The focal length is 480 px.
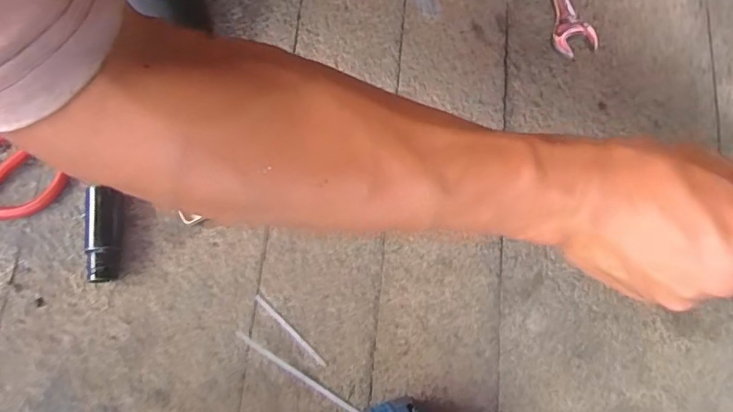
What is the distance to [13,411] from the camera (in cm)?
36.0

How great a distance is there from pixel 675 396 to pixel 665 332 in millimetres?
50

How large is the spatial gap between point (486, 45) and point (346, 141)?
321 millimetres

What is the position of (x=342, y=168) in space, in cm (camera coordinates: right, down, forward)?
(-1.0, -1.5, 19.5)

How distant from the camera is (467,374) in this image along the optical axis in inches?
15.12

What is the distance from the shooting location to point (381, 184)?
20.2cm

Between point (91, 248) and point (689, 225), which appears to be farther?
point (91, 248)

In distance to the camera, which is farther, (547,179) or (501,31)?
(501,31)

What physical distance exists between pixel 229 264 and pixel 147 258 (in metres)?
0.07

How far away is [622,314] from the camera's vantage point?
0.40 metres

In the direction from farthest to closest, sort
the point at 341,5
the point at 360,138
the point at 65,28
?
the point at 341,5 → the point at 360,138 → the point at 65,28

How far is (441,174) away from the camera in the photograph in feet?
0.68

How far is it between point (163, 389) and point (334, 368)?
0.434 feet

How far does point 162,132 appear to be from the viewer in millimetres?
170

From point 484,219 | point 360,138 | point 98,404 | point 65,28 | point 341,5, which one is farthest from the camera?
point 341,5

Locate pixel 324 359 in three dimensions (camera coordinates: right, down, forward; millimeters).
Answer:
(-33, 121, 382)

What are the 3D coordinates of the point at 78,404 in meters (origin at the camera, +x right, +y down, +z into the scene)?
(-0.220, 0.152, 0.368)

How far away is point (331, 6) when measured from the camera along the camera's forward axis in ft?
1.52

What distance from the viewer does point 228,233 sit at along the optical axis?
0.41 m

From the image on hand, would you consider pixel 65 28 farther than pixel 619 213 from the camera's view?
No

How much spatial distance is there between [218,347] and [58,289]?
13.9cm

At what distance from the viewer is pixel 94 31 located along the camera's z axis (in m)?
0.16

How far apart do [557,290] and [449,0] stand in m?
0.29
